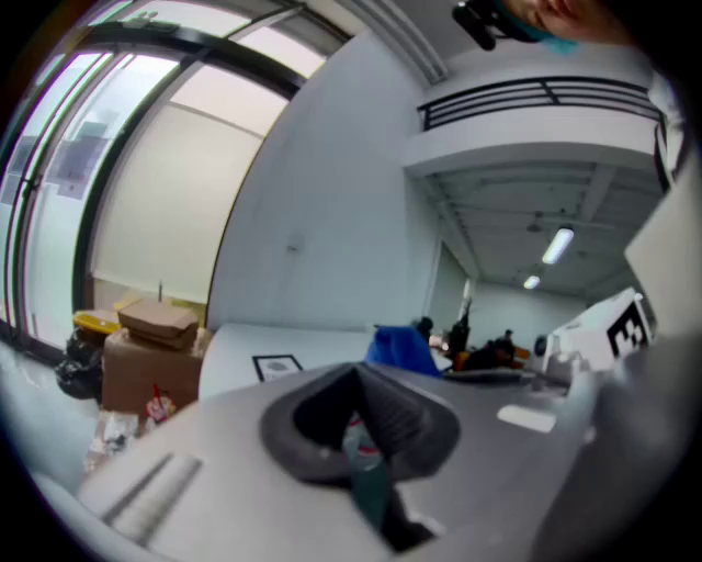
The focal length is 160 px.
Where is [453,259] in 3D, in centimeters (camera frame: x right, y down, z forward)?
(217.1, -45.5, 323.7)

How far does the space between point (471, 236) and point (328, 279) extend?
124.31 inches

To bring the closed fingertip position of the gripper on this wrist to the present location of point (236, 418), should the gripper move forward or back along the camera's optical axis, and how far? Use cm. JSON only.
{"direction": "back", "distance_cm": 7.3}

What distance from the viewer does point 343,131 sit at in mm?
1002

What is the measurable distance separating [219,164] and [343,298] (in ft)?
4.14

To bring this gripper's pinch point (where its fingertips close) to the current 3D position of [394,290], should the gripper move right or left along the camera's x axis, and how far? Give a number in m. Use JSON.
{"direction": "right", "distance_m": 0.395}

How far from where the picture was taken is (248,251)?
0.75 meters

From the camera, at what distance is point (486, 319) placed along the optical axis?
3874mm

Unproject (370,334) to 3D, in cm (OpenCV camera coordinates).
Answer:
(12.6, 38.5, 115.2)

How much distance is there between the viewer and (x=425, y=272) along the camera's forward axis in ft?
6.52

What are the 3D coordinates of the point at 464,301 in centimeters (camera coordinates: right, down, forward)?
(316.4, 58.5, 416.0)

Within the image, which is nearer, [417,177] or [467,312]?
[417,177]

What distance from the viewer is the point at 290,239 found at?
890mm

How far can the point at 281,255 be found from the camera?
0.87 meters

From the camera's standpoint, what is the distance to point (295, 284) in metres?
0.94

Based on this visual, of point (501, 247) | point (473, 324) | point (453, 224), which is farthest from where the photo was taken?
point (473, 324)

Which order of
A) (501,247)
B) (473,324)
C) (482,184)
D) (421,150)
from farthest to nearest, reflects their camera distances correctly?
(473,324)
(501,247)
(482,184)
(421,150)

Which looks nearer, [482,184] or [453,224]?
[482,184]

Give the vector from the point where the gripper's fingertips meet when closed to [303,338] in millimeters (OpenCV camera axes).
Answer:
(-259, 242, 689)

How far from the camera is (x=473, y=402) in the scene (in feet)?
0.15

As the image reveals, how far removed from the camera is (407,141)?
1.50 meters

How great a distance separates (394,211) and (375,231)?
1.123 feet

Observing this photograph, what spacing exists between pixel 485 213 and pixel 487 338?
3.60 metres

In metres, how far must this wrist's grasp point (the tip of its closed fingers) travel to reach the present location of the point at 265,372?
0.47

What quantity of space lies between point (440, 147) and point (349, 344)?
1.82m

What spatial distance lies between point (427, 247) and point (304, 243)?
1.61 metres

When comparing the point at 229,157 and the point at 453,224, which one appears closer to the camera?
the point at 229,157
